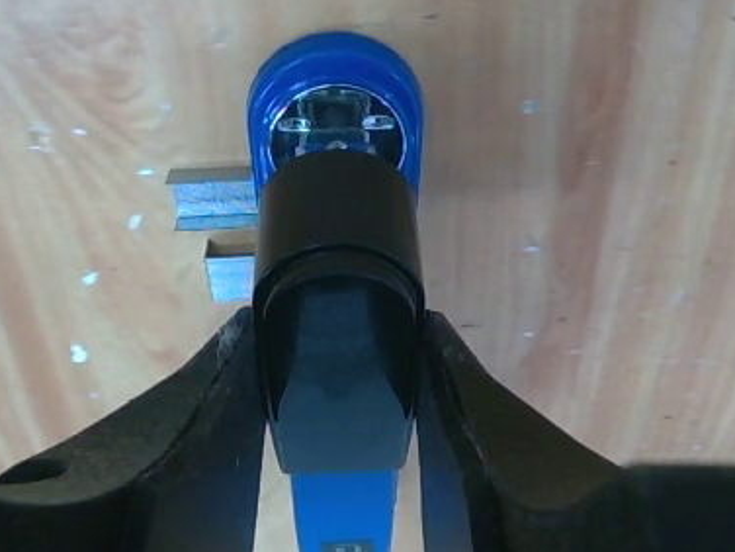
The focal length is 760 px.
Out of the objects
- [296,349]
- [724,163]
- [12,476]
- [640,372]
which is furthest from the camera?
[640,372]

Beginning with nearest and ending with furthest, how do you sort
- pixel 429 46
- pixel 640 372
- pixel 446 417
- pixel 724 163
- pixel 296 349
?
pixel 446 417
pixel 296 349
pixel 429 46
pixel 724 163
pixel 640 372

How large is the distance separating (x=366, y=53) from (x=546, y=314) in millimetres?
91

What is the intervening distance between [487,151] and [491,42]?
0.03 metres

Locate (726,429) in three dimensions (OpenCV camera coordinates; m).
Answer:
(0.113, 0.048, 0.241)

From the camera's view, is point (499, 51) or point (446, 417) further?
point (499, 51)

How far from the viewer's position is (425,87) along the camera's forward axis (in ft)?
0.52

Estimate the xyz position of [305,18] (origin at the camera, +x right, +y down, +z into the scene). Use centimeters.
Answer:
(-1.2, -5.1, 14.9)

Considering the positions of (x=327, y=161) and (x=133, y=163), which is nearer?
(x=327, y=161)

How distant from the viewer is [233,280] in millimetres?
187

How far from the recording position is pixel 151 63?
0.15 metres

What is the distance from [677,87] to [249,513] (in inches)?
4.88

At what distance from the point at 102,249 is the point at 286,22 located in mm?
72

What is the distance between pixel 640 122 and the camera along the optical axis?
169 mm

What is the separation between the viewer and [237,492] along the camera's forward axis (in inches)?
4.50

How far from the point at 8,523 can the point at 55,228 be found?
5.62 inches

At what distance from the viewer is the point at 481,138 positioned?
0.553ft

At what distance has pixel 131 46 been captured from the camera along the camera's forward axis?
15.0 cm

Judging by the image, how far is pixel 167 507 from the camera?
7.7 cm

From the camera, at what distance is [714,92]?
165 mm

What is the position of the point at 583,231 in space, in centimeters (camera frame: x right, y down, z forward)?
(5.3, -1.1, 18.7)
